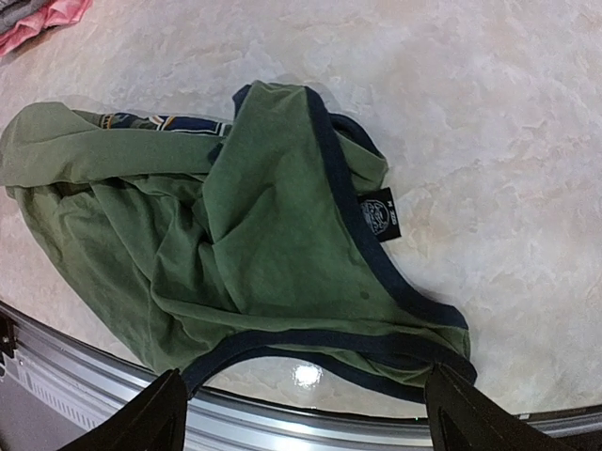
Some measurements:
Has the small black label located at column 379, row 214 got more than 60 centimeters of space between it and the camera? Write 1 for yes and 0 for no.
0
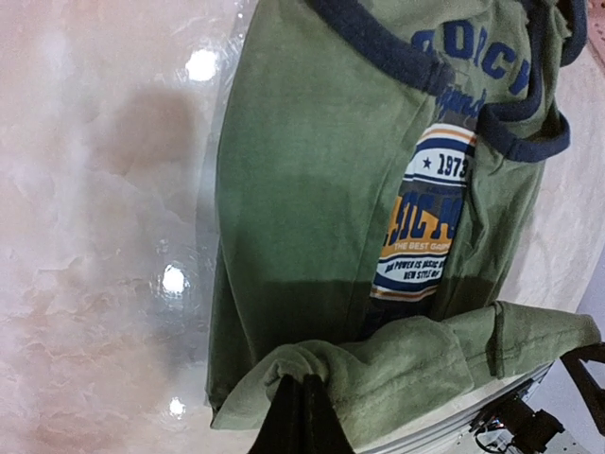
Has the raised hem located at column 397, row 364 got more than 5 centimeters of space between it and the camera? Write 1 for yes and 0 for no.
1
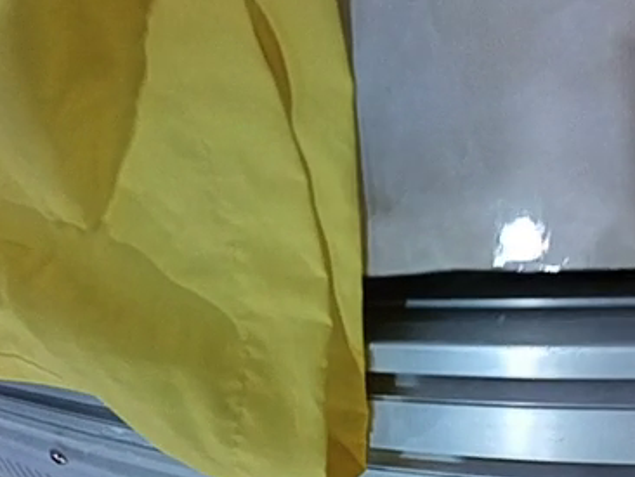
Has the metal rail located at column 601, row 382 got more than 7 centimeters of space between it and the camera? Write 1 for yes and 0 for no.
1
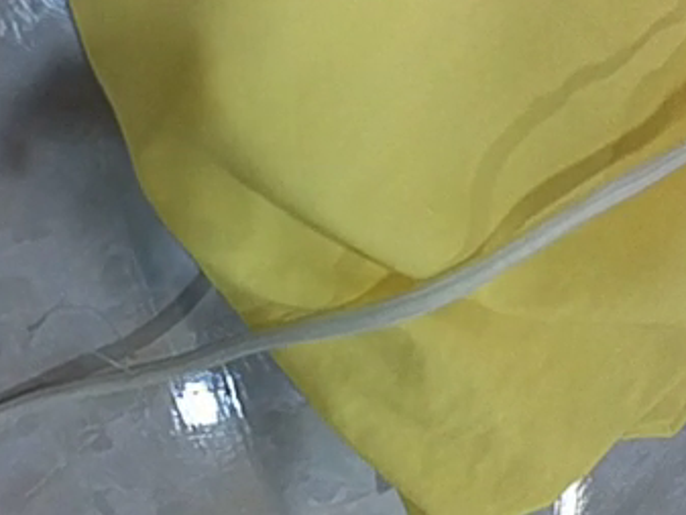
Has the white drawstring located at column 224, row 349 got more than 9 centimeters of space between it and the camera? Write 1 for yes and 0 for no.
1
